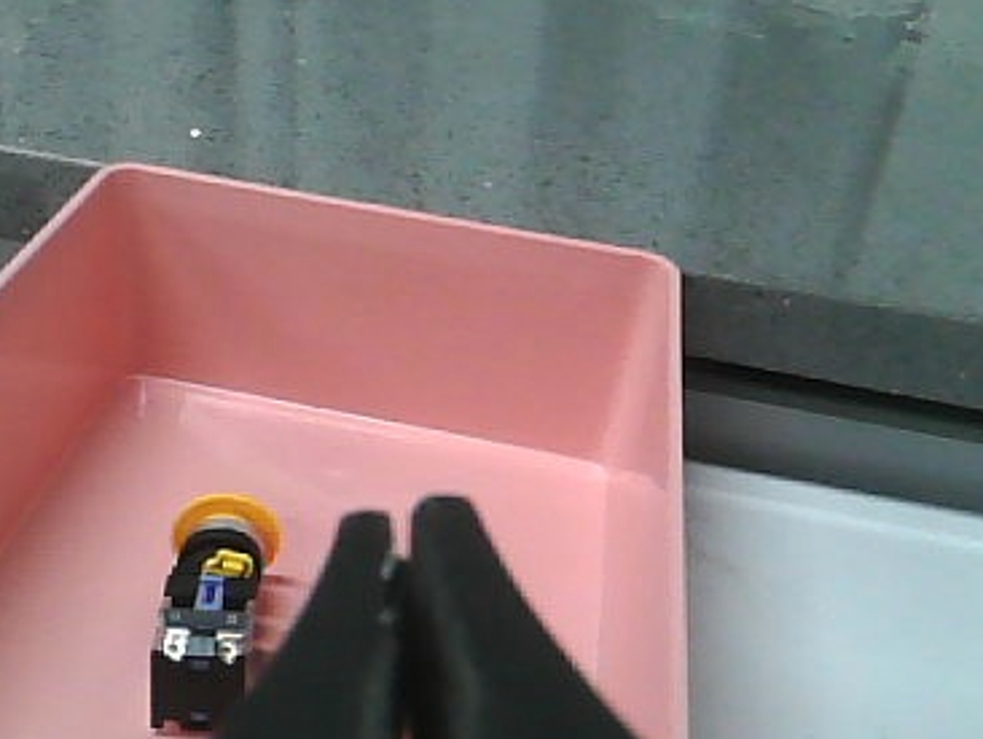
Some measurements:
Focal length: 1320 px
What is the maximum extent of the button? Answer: 8.1 centimetres
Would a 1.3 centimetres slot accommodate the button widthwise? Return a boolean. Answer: false
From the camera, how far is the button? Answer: 42.1 centimetres
